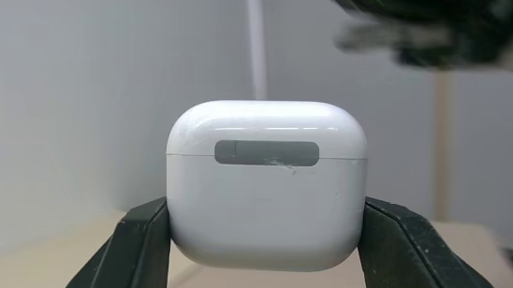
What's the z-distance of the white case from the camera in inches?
Approximately 3.4 inches.

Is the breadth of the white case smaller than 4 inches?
yes

